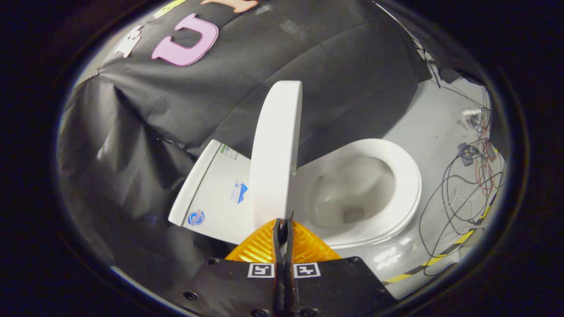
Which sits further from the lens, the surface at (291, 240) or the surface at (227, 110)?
the surface at (227, 110)
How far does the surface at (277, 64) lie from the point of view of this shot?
approx. 45.2 cm
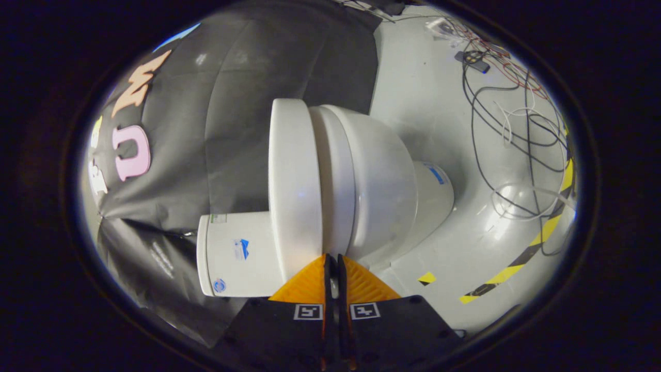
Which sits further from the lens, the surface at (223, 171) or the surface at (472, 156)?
the surface at (223, 171)
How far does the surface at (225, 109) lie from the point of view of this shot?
approx. 42.4 cm
